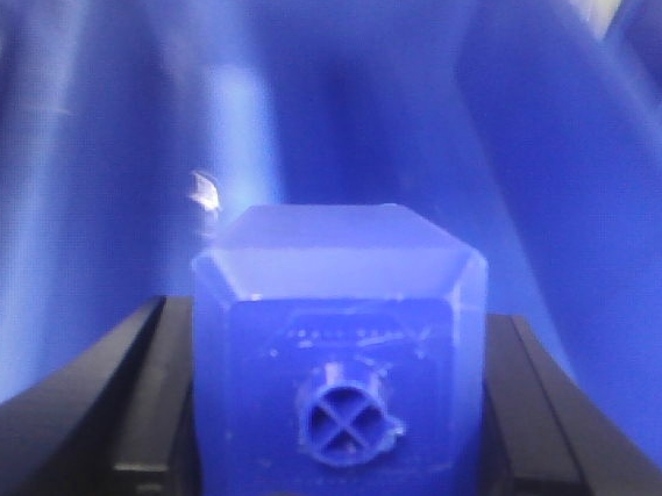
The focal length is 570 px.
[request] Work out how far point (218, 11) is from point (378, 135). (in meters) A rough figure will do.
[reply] Looks like 0.17m.
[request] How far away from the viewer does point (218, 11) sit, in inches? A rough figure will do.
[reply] It's 19in away.
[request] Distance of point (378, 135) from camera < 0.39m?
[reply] no
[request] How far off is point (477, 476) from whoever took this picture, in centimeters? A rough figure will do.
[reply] Approximately 9cm.
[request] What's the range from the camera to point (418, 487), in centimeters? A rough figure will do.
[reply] That's 9cm.
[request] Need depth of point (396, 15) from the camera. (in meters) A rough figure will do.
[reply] Approximately 0.52m.
